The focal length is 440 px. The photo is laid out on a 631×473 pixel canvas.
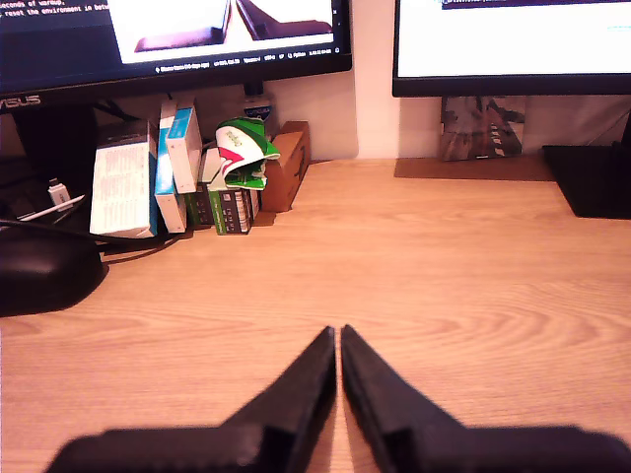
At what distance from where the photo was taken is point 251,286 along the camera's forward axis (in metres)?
0.367

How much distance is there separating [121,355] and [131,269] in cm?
11.2

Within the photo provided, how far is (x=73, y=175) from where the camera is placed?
52.0cm

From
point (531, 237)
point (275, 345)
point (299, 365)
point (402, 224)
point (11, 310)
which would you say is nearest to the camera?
point (299, 365)

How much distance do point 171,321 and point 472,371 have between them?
0.217m

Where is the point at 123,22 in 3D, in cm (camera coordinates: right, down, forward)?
(-19.3, -21.3, 42.7)

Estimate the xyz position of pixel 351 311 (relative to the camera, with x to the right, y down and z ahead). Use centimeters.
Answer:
(1.8, 5.0, 33.2)

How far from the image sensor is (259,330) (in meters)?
0.321

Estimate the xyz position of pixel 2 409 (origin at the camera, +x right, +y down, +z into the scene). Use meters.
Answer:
(-0.201, 0.102, 0.276)

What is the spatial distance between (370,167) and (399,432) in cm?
52.8

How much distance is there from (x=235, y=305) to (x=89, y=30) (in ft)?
0.991

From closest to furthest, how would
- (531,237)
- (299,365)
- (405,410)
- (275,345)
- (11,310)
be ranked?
(405,410) → (299,365) → (275,345) → (11,310) → (531,237)

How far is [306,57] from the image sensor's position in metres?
0.495

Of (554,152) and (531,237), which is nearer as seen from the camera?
(531,237)

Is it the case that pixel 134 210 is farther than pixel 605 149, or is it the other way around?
pixel 605 149

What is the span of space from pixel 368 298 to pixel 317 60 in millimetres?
296

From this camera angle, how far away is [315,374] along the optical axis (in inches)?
3.91

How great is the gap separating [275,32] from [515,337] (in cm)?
38.2

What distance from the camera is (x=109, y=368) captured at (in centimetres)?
30.0

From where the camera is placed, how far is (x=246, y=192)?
437 millimetres

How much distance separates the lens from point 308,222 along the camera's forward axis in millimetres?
456

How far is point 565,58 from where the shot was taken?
406mm

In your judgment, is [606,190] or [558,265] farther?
[606,190]
